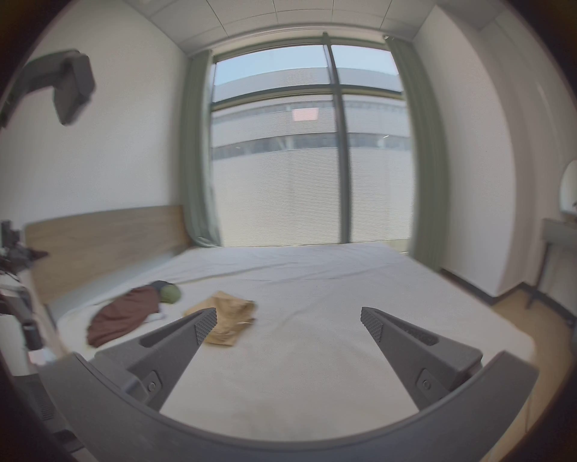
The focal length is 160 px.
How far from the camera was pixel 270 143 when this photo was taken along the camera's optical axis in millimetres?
1453

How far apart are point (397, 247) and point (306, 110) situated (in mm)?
1723

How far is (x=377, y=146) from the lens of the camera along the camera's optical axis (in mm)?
1310

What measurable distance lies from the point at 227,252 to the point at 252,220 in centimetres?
44.0

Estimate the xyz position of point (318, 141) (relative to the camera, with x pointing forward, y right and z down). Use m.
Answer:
(1.421, 0.311, -0.912)

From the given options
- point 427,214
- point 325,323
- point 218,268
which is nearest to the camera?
point 325,323

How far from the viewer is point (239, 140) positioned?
1.460m

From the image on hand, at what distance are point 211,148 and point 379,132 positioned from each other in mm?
1784

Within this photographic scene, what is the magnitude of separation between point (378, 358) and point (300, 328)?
0.850 feet

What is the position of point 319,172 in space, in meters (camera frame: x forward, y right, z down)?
(1.486, 0.318, -0.593)

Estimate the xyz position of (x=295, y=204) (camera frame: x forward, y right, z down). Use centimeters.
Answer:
(155.7, 7.8, -27.7)

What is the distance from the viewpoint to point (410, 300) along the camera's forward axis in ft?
1.709

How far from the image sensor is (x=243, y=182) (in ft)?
5.048

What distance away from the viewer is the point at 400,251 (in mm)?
1437

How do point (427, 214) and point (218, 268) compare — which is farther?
point (427, 214)

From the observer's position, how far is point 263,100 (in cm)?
137.1

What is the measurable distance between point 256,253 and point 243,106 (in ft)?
5.181

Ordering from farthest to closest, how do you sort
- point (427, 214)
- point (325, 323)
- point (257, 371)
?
1. point (427, 214)
2. point (325, 323)
3. point (257, 371)

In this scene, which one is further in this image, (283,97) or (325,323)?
(283,97)

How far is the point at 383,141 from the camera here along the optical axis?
1.293 m

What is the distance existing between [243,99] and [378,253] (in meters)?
2.009

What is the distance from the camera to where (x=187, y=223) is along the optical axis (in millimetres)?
1423
